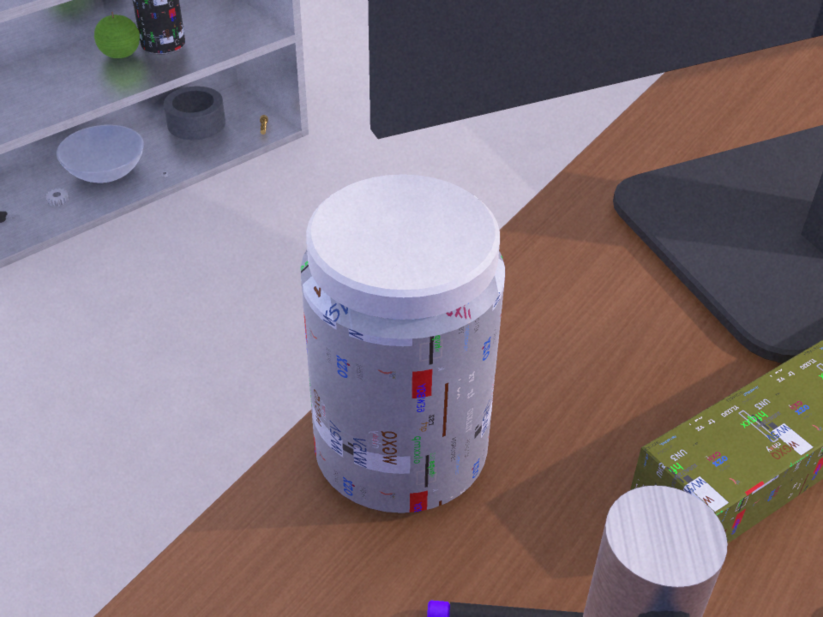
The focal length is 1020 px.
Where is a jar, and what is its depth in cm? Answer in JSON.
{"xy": [402, 338], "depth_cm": 38.1}
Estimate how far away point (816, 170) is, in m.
0.65
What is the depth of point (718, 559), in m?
0.18
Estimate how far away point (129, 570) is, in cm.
122.1
